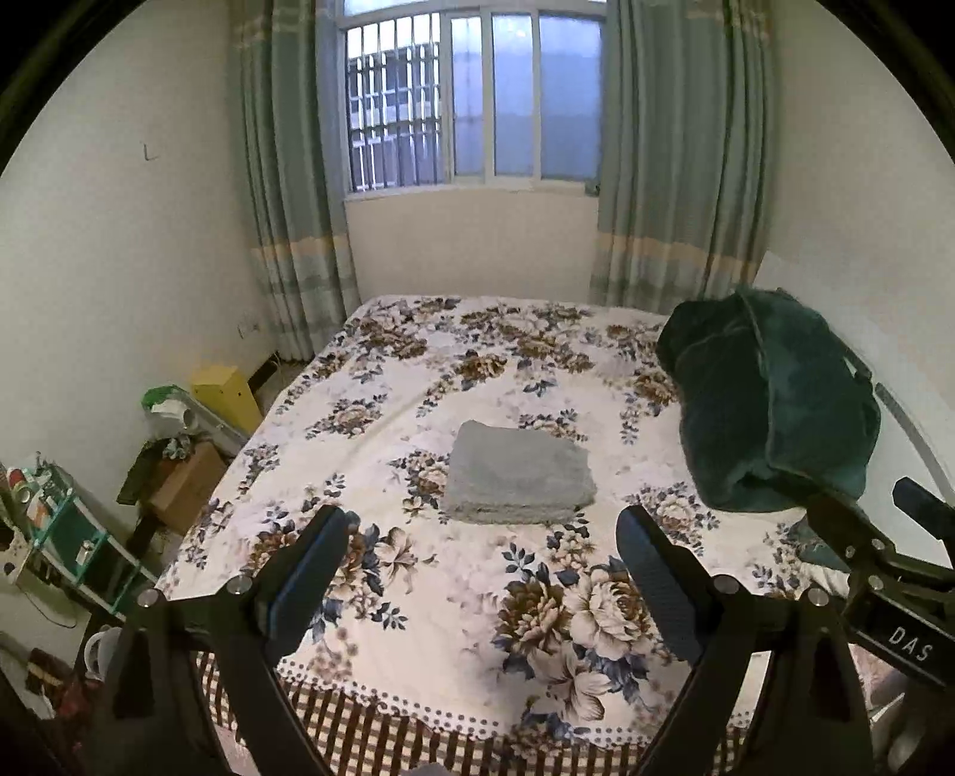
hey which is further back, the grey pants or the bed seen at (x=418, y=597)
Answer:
grey pants
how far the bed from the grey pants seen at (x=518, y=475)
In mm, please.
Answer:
353
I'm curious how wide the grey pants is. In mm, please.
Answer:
339
